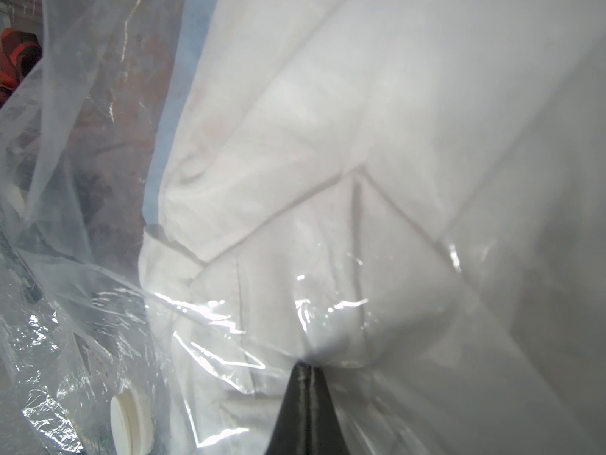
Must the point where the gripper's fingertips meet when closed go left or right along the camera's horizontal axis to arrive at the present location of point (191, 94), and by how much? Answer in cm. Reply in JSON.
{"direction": "left", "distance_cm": 4.6}

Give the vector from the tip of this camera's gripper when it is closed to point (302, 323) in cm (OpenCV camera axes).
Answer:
(-0.3, -1.8, 0.0)

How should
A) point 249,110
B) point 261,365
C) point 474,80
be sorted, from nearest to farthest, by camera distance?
point 474,80 → point 249,110 → point 261,365

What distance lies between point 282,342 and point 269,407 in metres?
0.030

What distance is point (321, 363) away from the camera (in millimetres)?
97

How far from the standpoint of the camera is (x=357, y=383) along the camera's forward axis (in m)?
0.096

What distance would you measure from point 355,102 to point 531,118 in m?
0.038

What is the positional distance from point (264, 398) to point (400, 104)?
11.5 cm

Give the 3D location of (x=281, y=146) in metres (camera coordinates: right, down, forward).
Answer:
(-0.007, -0.023, 0.079)

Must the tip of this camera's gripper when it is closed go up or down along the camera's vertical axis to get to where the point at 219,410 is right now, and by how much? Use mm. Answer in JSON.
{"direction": "down", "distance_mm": 30}

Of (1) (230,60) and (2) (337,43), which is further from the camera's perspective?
(1) (230,60)

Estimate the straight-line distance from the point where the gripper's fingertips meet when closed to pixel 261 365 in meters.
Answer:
0.023

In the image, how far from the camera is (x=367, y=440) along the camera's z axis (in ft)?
0.302

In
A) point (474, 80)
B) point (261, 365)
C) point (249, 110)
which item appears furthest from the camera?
point (261, 365)

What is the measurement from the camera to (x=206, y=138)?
0.318ft

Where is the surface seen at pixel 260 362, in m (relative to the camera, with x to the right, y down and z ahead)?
(-0.018, 0.053, 0.107)

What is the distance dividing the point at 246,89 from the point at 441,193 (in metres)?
0.067

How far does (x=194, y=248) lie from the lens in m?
0.108

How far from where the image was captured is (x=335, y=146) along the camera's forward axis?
71mm

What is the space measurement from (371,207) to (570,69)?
0.047 metres

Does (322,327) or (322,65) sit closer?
(322,65)

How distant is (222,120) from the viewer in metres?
0.092

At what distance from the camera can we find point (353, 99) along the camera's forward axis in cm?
6.6

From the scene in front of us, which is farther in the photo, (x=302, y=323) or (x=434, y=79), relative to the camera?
(x=302, y=323)

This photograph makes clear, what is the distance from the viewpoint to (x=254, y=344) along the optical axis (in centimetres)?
10.6

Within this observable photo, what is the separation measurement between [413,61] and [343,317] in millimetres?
72

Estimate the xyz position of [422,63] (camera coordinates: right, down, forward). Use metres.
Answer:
(0.027, -0.035, 0.058)
